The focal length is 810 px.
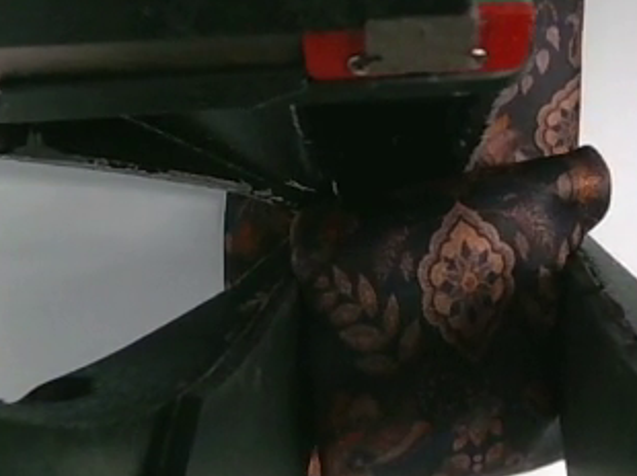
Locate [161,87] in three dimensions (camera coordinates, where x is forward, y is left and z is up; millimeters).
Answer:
(77, 15, 14)

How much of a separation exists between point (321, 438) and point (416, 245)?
3.2cm

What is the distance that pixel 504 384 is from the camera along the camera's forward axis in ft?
0.406

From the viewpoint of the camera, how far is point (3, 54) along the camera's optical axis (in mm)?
74

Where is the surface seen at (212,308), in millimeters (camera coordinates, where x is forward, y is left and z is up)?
(104, 13, -9)

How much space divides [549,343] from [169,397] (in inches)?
2.68

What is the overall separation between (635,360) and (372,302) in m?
0.046

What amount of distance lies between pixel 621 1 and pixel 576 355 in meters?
0.080

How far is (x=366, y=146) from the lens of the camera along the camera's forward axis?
0.398 feet

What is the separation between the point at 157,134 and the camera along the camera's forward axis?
114mm

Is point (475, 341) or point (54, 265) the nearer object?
point (475, 341)

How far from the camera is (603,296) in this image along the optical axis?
3.98 inches

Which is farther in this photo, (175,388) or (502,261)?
(502,261)

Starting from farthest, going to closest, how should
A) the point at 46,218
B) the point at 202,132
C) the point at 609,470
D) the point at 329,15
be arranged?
the point at 46,218 → the point at 202,132 → the point at 609,470 → the point at 329,15

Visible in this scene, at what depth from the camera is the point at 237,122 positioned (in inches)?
4.70

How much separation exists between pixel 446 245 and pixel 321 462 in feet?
0.125

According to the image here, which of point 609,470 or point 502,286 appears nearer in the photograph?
point 609,470

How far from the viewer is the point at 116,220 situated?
167mm

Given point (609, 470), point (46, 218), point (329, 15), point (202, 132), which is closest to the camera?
point (329, 15)

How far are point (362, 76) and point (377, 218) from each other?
50 millimetres

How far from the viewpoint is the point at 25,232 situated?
0.167m

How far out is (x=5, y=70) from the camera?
7.6cm

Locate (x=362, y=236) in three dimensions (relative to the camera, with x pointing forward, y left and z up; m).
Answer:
(0.121, -0.007, 0.000)
